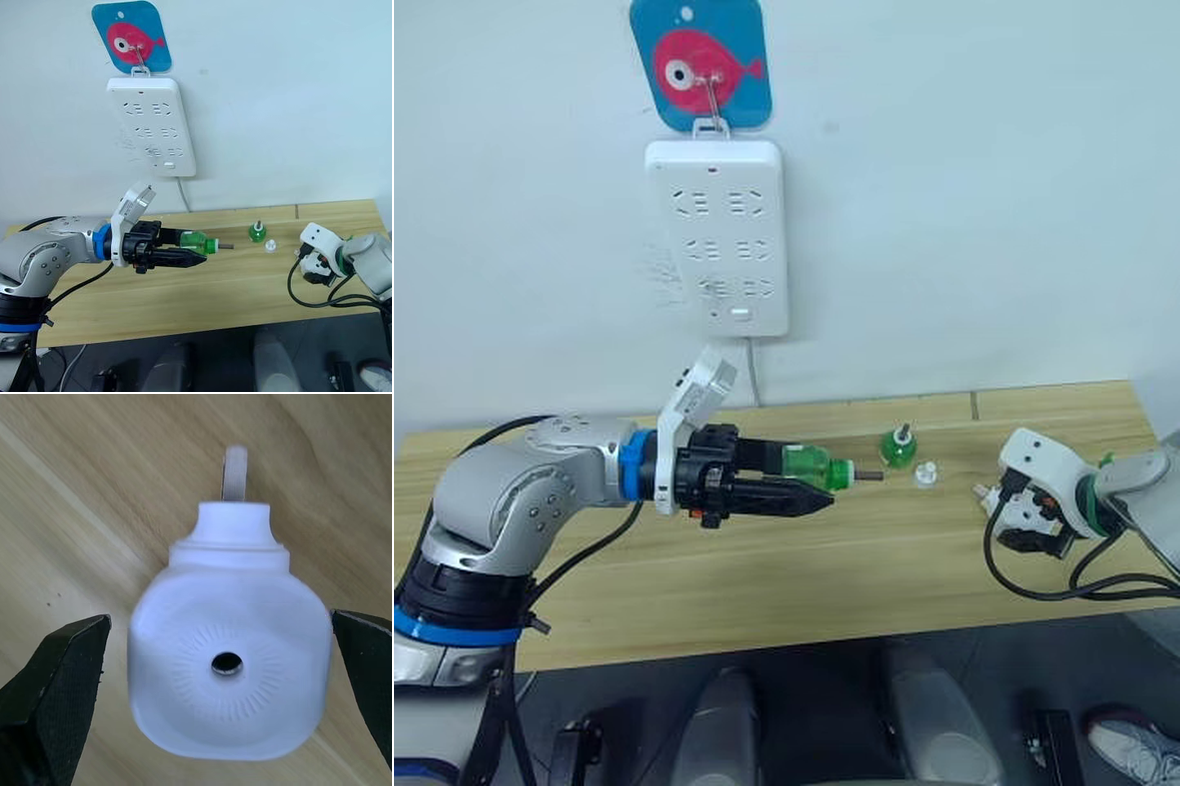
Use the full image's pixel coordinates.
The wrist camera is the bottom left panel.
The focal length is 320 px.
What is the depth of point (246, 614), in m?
0.083
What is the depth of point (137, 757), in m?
0.139
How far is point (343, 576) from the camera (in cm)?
11.8
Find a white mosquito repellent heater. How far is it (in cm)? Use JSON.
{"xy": [227, 664], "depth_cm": 8.8}
